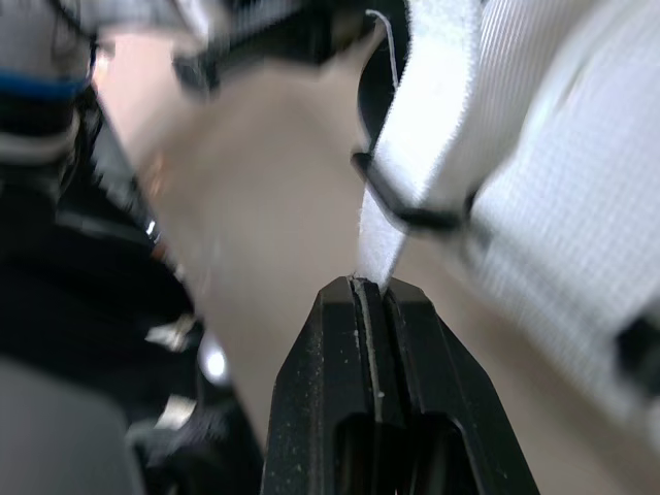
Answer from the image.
Operator: Check which of the point at column 423, row 222 and the point at column 32, row 51 is farther from the camera.
(1) the point at column 423, row 222
(2) the point at column 32, row 51
Robot: 2
Operator: Tell me the distance from the viewpoint to the white strap seen at column 417, row 143.
(1) 3cm
(2) 7cm
Robot: 2
Operator: Checking: how far is the point at column 450, row 47 from my camera right now?
(1) 3cm
(2) 1cm
(3) 13cm
(4) 6cm
Robot: 4
Operator: Judging from the image, how far is the white strap seen at column 417, row 143 from the point at column 32, row 51?
(1) 20cm
(2) 40cm
(3) 28cm
(4) 14cm
Robot: 1
Operator: So how far away from us is the point at column 394, row 165 in this picture?
(1) 8cm
(2) 13cm
Robot: 1
Operator: What distance separates the point at column 53, row 38 from the camera?
(1) 36cm
(2) 9cm
(3) 5cm
(4) 18cm
Robot: 4
Operator: Tell me how far it is between the point at column 394, row 165 and the point at column 450, row 47.
(1) 1cm
(2) 2cm
Robot: 2
